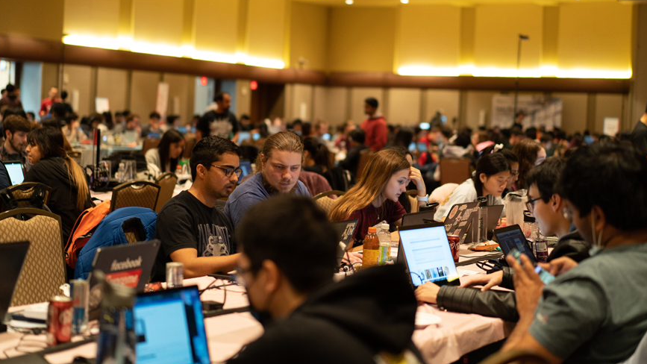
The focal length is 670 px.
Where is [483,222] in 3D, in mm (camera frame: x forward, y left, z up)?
(4537, -1087, -277)

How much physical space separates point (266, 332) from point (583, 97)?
18.0 metres

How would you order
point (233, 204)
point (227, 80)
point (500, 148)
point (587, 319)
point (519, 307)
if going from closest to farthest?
1. point (587, 319)
2. point (519, 307)
3. point (233, 204)
4. point (500, 148)
5. point (227, 80)

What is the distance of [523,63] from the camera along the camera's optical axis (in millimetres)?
18117

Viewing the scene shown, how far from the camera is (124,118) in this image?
13.7 metres

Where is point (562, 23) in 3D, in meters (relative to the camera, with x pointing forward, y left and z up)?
(17.69, -6.35, 4.22)

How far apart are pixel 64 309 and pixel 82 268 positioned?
1.08m

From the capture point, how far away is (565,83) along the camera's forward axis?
17.6 metres

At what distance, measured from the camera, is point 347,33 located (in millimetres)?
19578

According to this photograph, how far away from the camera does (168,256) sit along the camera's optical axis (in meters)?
3.19

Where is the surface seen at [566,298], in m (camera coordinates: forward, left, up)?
(1.93, -0.70, -0.34)

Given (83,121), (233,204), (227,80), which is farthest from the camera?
(227,80)

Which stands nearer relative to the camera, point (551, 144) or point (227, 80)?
point (551, 144)

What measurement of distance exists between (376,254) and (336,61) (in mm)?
16993

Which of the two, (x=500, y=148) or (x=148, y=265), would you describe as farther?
(x=500, y=148)

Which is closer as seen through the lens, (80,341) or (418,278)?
(80,341)

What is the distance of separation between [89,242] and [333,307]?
219 cm

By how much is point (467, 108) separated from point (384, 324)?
18.0 metres

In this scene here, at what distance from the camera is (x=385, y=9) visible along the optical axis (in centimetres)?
1917

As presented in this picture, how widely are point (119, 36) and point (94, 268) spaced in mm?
13803

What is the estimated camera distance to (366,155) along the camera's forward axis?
8712mm

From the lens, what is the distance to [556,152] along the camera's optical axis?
11.1 metres

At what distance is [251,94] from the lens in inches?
730
